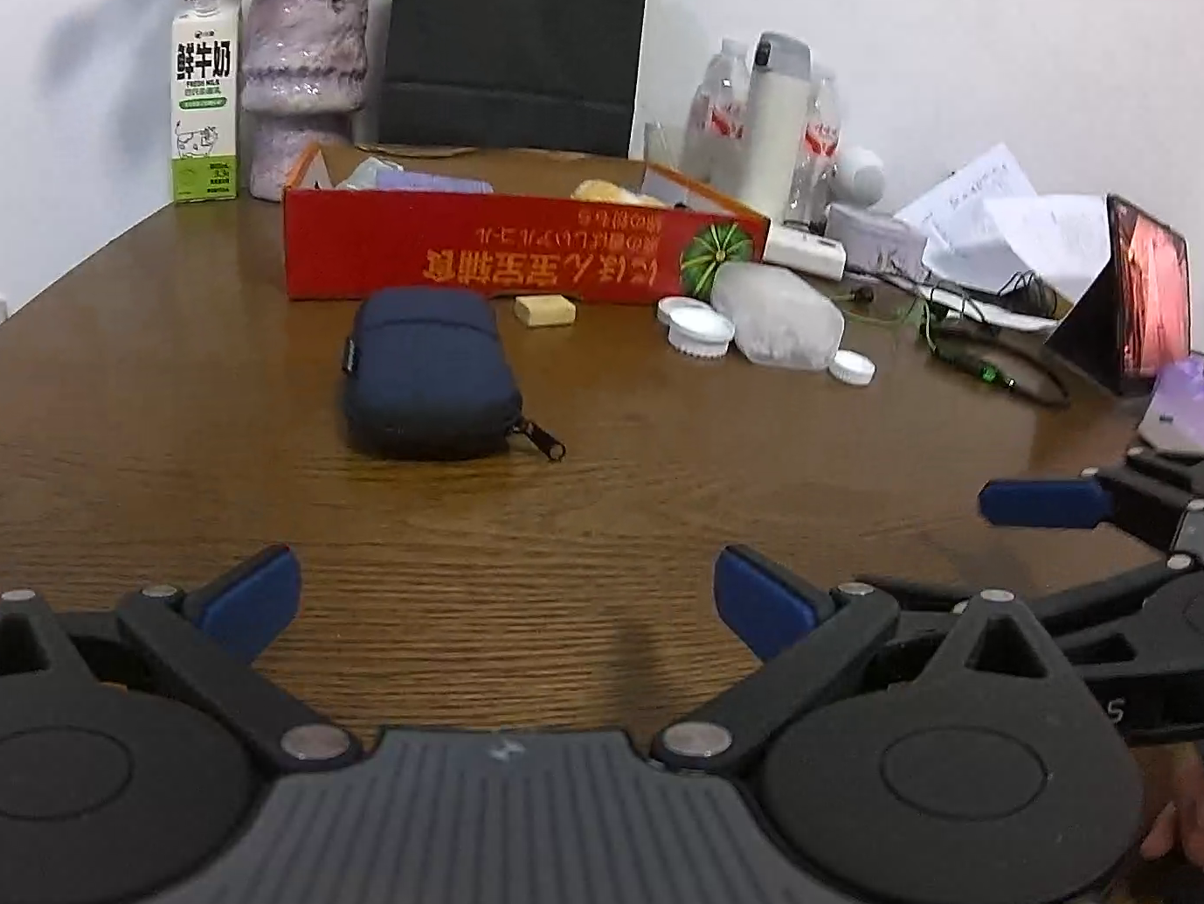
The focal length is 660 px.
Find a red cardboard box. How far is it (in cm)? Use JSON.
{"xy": [516, 240], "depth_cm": 40.3}
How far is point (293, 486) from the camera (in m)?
0.239
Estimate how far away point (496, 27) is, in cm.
58.1
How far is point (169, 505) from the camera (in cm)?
21.9
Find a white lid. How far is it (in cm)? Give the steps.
Location: (701, 331)
Edges: (669, 327), (733, 334)
Span in pixels = sqrt((733 - 669)^2 + (334 - 327)^2) = 64 px
Actual span ≈ 3.9 cm
Distance from the camera = focal length * actual span / span in pixels = 660 * 3.9 / 64 = 40.2 cm
